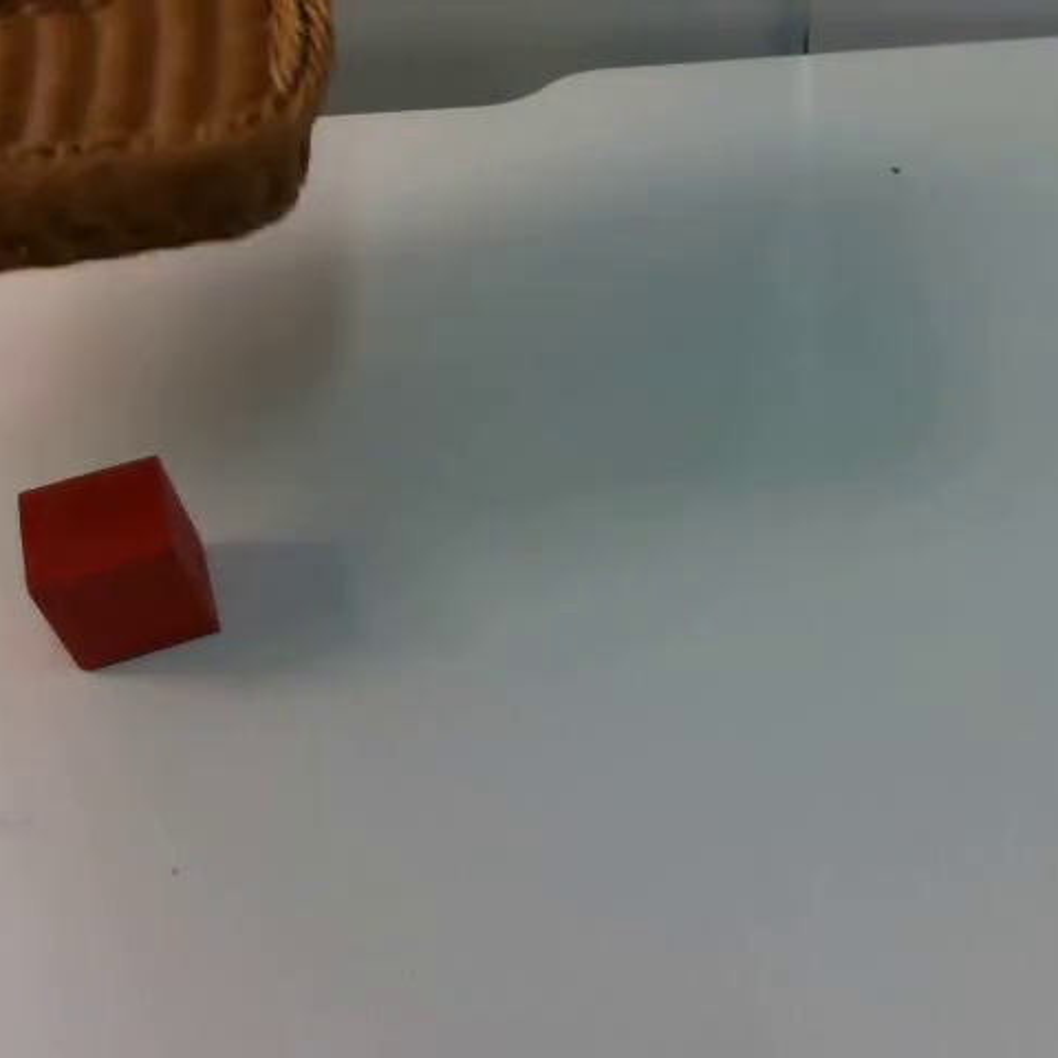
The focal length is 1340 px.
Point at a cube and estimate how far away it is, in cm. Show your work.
Pixel: (115, 558)
Edges: (89, 475), (140, 655)
Size in pixels = √((140 - 89)² + (655 - 475)²) = 187 px
True size ≈ 6.7 cm
Distance from the camera = focal length · true size / size in pixels = 1340 · 6.7 / 187 = 48.0 cm
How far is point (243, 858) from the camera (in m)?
0.438
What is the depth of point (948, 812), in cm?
43.6
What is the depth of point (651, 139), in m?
0.697
